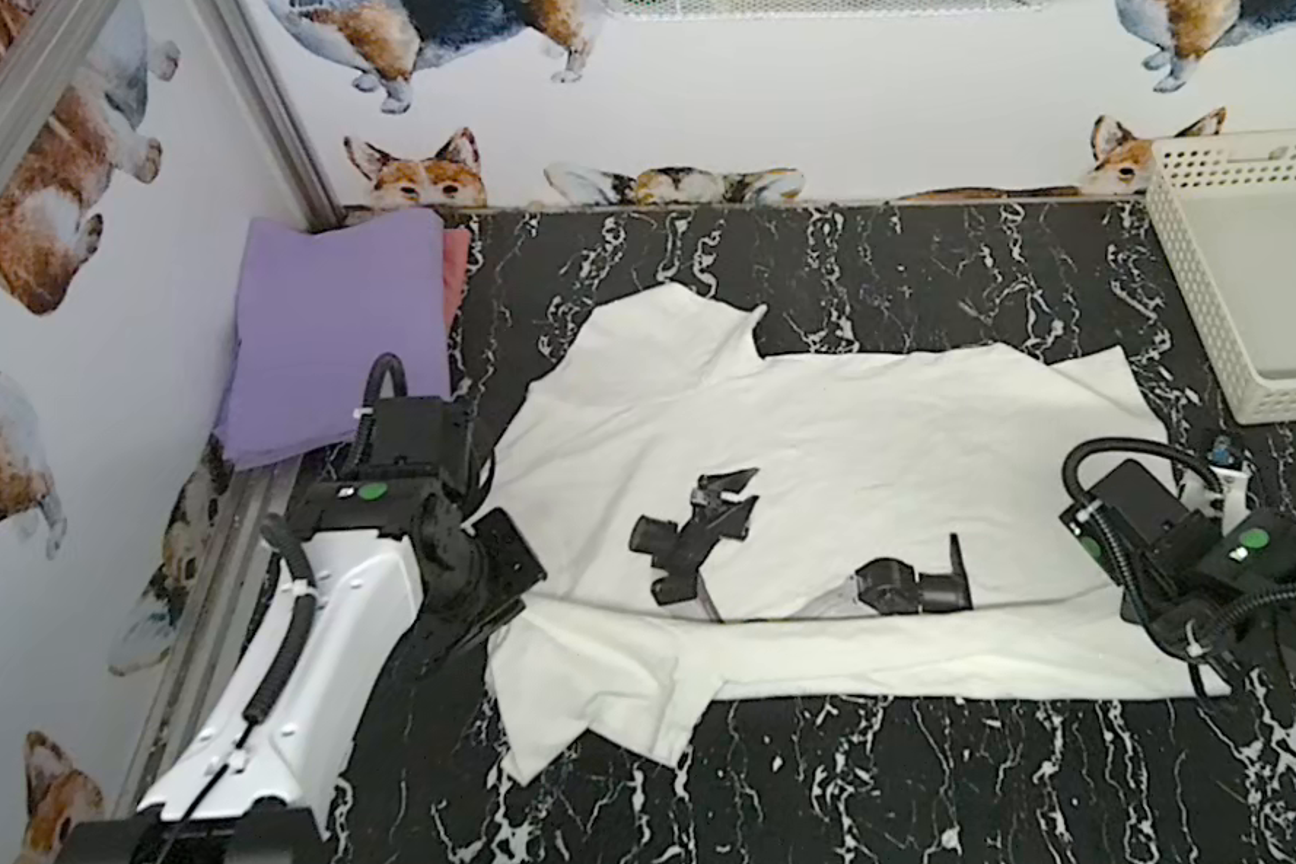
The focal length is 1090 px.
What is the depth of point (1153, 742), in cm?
86.1
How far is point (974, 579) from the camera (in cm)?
94.4
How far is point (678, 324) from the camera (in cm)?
114.0
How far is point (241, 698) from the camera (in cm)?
48.0
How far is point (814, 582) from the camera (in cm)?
94.6
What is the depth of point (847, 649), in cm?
86.8
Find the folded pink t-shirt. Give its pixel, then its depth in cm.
(457, 242), 118.3 cm
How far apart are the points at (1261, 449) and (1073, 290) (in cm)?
24.8
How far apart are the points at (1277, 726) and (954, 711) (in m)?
0.257
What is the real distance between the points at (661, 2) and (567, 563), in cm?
49.2
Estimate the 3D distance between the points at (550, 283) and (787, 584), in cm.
44.3
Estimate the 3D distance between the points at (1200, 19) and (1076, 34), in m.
0.124
